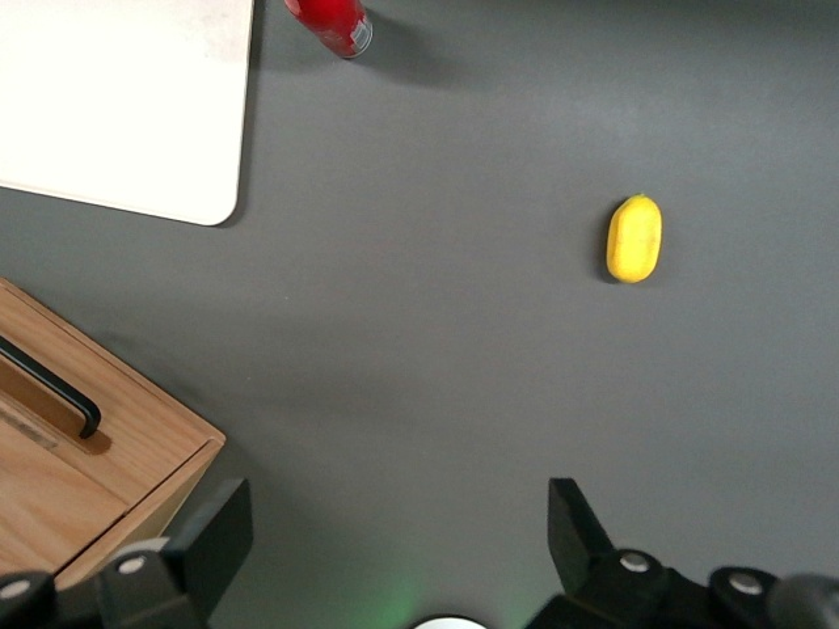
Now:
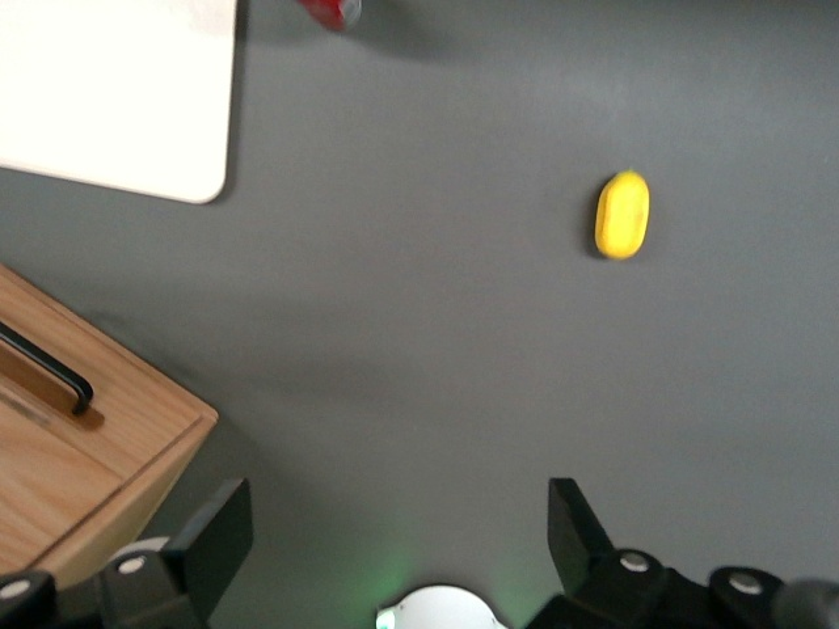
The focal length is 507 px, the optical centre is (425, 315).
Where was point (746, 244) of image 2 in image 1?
[761, 268]
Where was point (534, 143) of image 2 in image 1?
[544, 167]
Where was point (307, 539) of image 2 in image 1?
[313, 565]
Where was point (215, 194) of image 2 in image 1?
[227, 217]
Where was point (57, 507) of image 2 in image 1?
[60, 533]
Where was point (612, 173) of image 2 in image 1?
[624, 197]
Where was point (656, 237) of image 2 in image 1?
[668, 261]
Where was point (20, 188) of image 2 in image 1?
[36, 211]
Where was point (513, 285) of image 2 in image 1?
[523, 308]
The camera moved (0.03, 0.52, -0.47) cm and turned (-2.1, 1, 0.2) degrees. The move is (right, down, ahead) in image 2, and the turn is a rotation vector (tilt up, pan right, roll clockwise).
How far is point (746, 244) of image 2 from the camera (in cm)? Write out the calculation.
Match in image 1: (761, 268)
Lens distortion: small
Without the rotation = (761, 268) rotated by (2.1, -1, -0.2) degrees = (750, 249)
Disparity in y = 249 − 244 = 5 px, too small to triangulate
Depth ≈ 53.5 cm
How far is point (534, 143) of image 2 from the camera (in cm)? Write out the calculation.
Match in image 1: (544, 167)
Lens distortion: small
Without the rotation = (544, 167) rotated by (2.1, -1, -0.2) degrees = (535, 147)
Disparity in y = 147 − 143 = 4 px, too small to triangulate
Depth ≈ 51.9 cm
